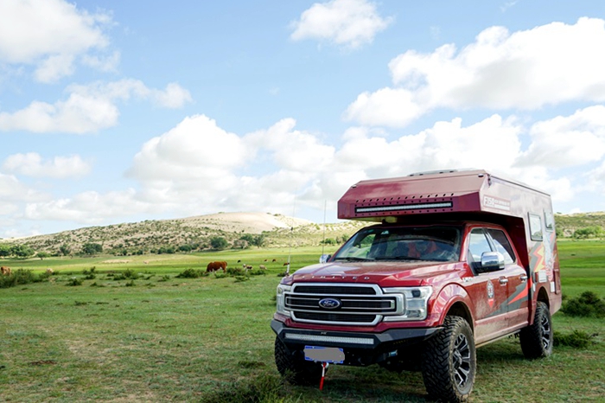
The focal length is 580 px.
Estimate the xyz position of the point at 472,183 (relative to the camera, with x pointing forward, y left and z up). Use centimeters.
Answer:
(873, -255, 27)

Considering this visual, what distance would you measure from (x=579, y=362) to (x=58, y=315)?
14.8 metres

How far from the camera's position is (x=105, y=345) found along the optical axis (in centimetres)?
1177

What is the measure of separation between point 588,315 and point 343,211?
10.6 metres

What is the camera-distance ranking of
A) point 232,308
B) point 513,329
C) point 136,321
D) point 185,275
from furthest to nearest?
point 185,275 > point 232,308 > point 136,321 > point 513,329

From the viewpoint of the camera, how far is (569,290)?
84.6 ft

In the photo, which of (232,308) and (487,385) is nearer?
(487,385)

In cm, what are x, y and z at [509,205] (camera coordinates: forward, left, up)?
(959, -342, -6)

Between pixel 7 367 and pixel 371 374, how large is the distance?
5886 mm

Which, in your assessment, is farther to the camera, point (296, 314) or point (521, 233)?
point (521, 233)

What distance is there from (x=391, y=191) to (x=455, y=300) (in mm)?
2385

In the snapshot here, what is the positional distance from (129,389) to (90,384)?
0.70 meters

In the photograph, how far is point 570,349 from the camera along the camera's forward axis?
36.4ft

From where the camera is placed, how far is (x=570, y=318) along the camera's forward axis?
16156 millimetres

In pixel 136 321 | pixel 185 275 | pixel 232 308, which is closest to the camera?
pixel 136 321

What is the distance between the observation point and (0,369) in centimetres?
930

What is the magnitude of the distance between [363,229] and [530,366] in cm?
360

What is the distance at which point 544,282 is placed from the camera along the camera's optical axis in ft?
35.6

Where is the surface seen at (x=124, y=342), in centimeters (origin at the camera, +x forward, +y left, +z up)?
(1219, 375, -295)

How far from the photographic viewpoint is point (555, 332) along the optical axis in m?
12.2

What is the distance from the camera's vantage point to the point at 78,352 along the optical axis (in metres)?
11.0

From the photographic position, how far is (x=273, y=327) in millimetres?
7773

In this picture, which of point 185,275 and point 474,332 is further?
point 185,275
